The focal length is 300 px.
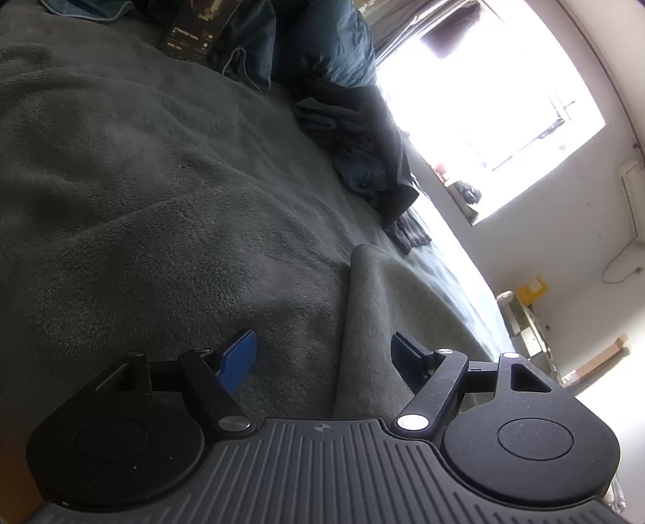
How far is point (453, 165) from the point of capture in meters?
2.452

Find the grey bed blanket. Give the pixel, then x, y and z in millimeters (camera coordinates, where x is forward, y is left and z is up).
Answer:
(141, 201), at (128, 90, 32)

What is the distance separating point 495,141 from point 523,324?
5.379 feet

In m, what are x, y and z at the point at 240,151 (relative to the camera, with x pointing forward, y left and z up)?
(0.247, 0.074, 0.101)

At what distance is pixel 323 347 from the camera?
183mm

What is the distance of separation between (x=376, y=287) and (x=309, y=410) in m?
0.117

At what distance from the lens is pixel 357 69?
0.663 metres

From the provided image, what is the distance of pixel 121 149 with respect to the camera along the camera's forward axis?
13.0 cm

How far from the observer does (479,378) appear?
0.086 metres

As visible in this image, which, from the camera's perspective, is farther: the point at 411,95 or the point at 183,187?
the point at 411,95

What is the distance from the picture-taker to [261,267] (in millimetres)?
176

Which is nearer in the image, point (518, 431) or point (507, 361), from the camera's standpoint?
point (518, 431)

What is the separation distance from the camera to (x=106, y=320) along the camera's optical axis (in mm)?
93

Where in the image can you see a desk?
[524, 318]

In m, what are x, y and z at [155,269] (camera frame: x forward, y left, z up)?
(0.118, 0.073, -0.001)

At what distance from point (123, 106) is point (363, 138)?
0.399 metres

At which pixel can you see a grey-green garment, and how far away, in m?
(386, 306), 0.231 m

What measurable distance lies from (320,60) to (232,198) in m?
0.464

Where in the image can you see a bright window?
(503, 108)

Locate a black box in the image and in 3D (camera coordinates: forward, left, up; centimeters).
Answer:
(198,28), at (25.8, 15.2, 28.7)

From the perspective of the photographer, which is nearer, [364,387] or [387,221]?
[364,387]

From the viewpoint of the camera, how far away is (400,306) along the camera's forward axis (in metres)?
0.256
